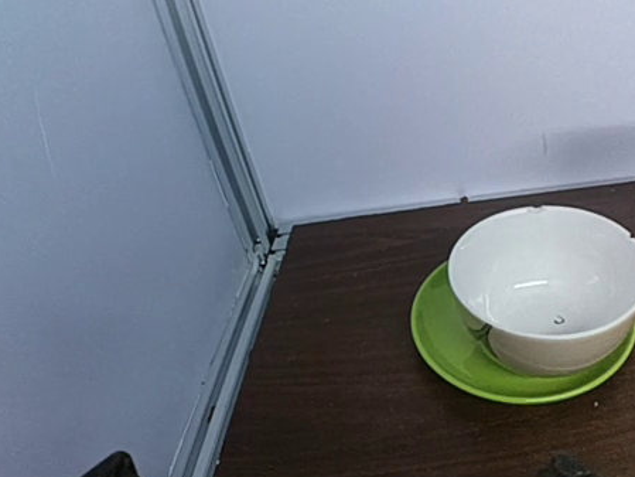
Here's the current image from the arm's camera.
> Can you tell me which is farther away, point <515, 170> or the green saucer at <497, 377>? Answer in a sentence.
Checking point <515, 170> against the green saucer at <497, 377>, the farther from the camera turns out to be point <515, 170>.
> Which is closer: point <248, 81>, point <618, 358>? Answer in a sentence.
For point <248, 81> versus point <618, 358>, closer to the camera is point <618, 358>.
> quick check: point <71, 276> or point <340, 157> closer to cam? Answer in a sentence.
Between point <71, 276> and point <340, 157>, the one that comes first in depth is point <71, 276>.
